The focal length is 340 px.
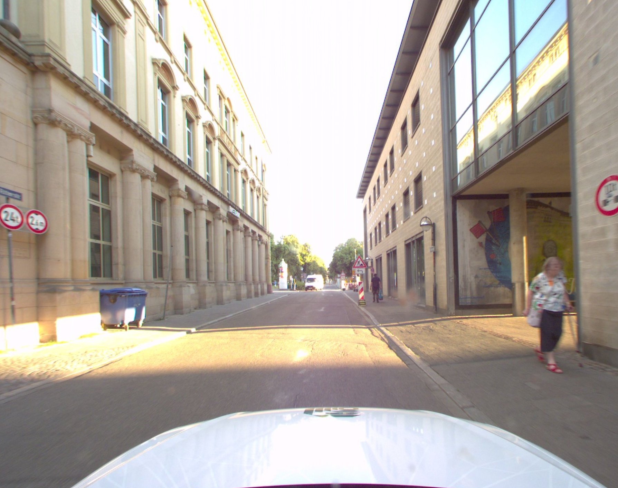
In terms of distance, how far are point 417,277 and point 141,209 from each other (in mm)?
12229

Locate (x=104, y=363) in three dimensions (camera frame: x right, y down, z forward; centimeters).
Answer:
(-425, 247, 699)

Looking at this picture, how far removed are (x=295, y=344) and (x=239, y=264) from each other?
776 inches

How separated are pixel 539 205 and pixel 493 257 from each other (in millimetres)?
2410

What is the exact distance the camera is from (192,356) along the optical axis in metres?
7.15

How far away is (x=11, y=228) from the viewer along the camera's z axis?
27.0ft

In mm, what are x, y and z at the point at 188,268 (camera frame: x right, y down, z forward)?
(-6733, 1437, 19152)

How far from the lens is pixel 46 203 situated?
30.3 ft

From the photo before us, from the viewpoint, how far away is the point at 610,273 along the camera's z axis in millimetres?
4650

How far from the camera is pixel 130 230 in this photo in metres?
12.9

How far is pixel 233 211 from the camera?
25.4m

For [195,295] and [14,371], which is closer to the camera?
[14,371]

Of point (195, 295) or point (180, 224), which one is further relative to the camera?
point (195, 295)

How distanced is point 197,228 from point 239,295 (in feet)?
27.9

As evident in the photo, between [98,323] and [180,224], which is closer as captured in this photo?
[98,323]

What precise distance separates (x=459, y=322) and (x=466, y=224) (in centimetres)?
358

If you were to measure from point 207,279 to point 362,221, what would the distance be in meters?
25.3

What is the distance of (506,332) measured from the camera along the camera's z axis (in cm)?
771

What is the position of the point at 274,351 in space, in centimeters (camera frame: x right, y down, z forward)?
(-75, 235, 724)

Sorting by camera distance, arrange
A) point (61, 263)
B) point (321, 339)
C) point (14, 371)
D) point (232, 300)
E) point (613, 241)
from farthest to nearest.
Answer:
point (232, 300), point (61, 263), point (321, 339), point (14, 371), point (613, 241)

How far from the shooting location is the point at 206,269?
1969cm

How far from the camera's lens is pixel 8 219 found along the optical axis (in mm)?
8121

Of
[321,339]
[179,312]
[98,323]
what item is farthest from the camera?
[179,312]
